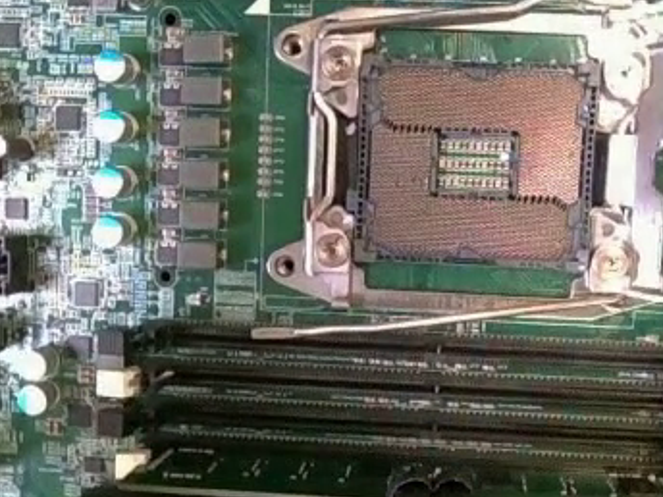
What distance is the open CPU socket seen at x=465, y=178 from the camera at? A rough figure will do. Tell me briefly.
The open CPU socket seen at x=465, y=178 has a depth from the camera of 19 cm.
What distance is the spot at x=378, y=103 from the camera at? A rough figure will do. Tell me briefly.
The spot at x=378, y=103 has a depth from the camera of 19 cm.
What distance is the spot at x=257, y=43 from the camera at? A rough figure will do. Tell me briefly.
The spot at x=257, y=43 has a depth from the camera of 20 cm.
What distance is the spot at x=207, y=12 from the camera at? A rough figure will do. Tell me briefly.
The spot at x=207, y=12 has a depth from the camera of 20 cm.
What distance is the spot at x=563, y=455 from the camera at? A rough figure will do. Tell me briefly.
The spot at x=563, y=455 has a depth from the camera of 19 cm.
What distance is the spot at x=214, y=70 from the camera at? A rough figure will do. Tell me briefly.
The spot at x=214, y=70 has a depth from the camera of 20 cm.
